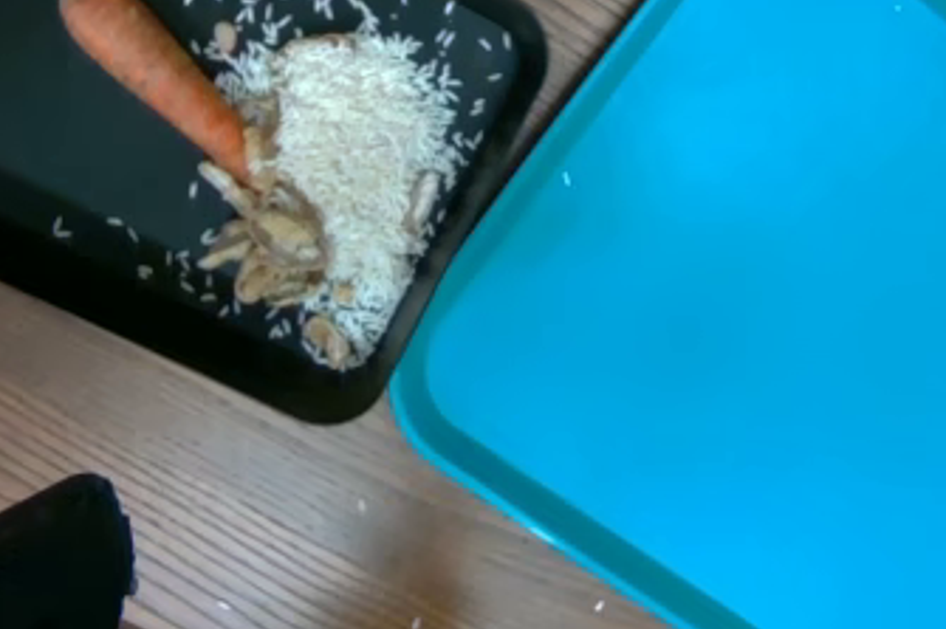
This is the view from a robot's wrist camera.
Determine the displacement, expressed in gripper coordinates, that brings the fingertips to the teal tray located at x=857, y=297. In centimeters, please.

right 13.0 centimeters; down 14.7 centimeters; forward 28.1 centimeters

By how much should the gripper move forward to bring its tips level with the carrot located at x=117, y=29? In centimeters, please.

26.7 centimeters

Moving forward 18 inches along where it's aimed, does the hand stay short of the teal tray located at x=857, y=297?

no

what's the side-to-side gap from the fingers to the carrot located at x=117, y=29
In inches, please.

left 6.7 inches

